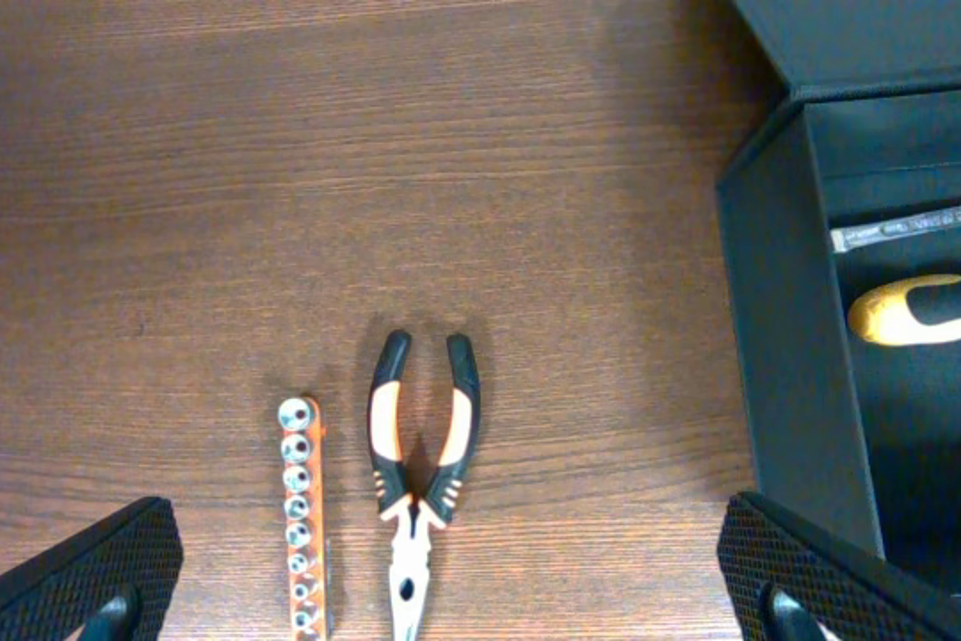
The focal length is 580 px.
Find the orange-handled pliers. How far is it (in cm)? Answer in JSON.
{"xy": [426, 510], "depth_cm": 26.9}
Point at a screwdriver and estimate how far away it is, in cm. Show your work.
Location: (928, 310)
Opposite edges: (932, 275), (936, 342)
Span in pixels = sqrt((936 - 932)**2 + (342 - 275)**2) = 67 px
Real span ~ 3.0 cm
Distance = focal length * real span / span in pixels = 580 * 3.0 / 67 = 26.0 cm
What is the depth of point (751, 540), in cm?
8.7
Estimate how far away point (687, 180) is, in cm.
30.0
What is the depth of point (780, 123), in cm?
23.2
